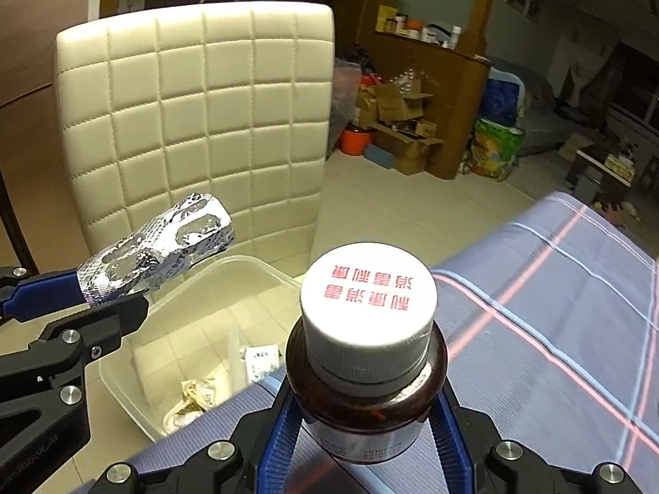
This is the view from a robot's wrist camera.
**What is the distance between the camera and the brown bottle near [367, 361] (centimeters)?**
About 7.0 cm.

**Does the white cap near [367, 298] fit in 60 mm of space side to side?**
Yes.

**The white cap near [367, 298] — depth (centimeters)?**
About 7.3 cm.

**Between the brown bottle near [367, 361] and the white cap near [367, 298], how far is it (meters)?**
About 0.013 m.

